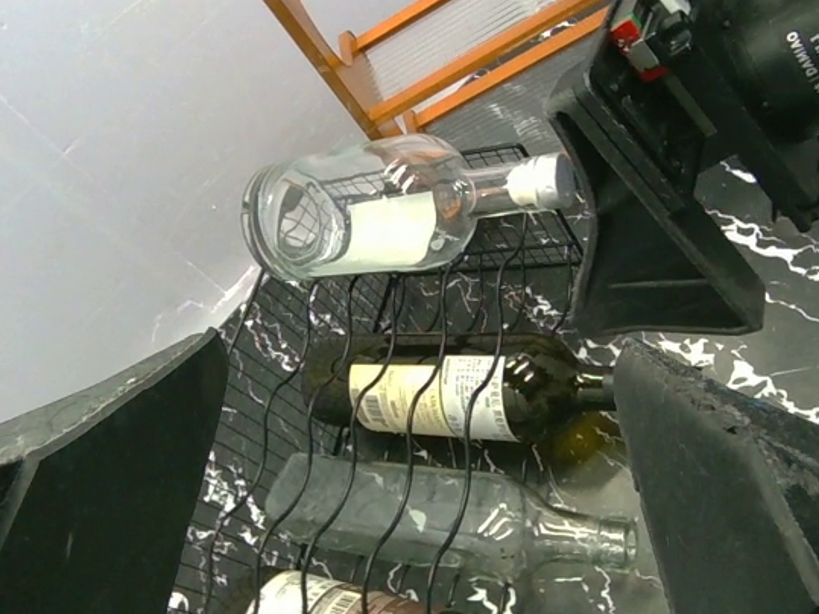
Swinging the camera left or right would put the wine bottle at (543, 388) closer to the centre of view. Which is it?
Right
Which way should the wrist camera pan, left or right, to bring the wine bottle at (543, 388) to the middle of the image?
Right
